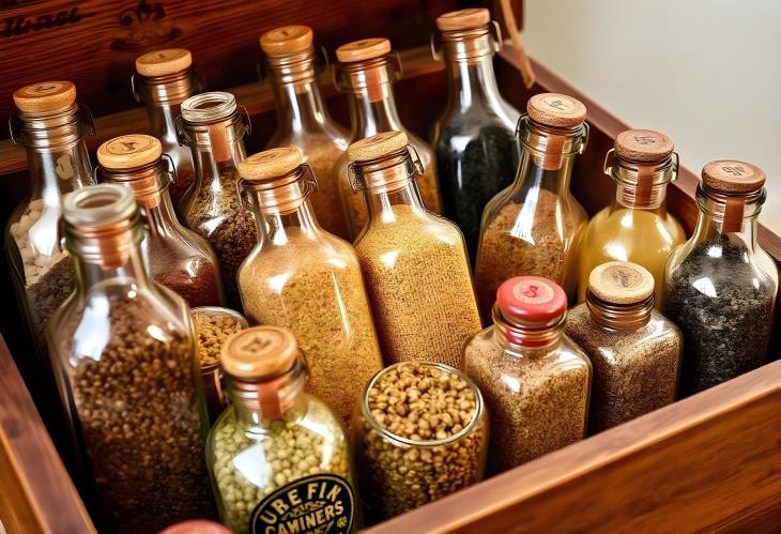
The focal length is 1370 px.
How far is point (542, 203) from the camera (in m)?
0.697
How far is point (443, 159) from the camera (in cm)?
76.7
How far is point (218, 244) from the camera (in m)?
0.696
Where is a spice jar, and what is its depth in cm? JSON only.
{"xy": [307, 279], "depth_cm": 62.9}
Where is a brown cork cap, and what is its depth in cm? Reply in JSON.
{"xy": [259, 353], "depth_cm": 56.1}
